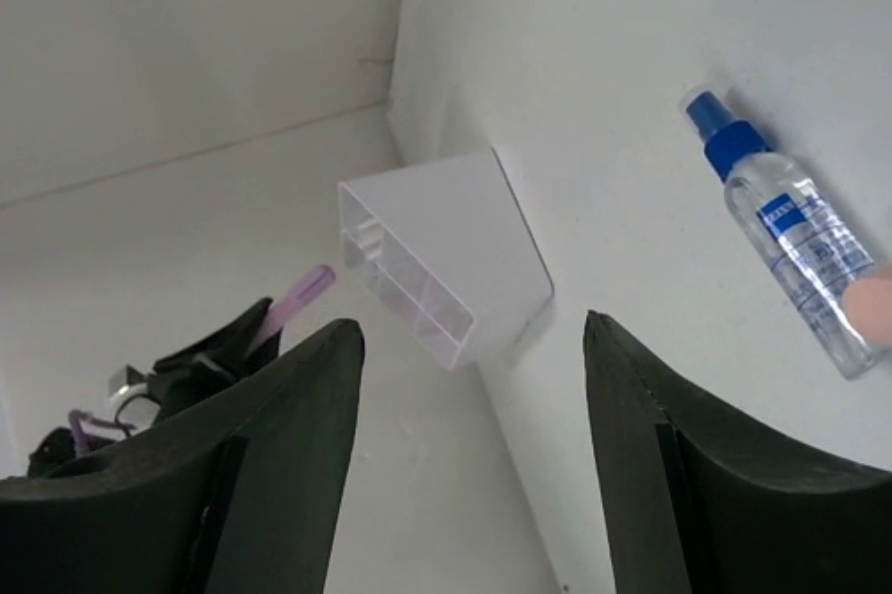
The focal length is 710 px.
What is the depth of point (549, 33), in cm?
45.1
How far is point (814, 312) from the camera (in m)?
0.254
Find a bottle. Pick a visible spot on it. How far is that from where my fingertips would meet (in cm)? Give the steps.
Where the fingertips would meet: pixel (471, 332), depth ≈ 14.9 cm
Bottle: pixel (801, 237), depth ≈ 25.3 cm
Forward = object depth - fingertip depth = 25.3 - 14.9 = 10.4 cm
Right of the fingertips ≈ 11.5 cm
Down from the fingertips ≈ -2.1 cm
Total distance = sqrt(forward^2 + right^2 + down^2) = sqrt(10.4^2 + 11.5^2 + (-2.1)^2) = 15.6 cm
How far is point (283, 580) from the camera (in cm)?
9.3
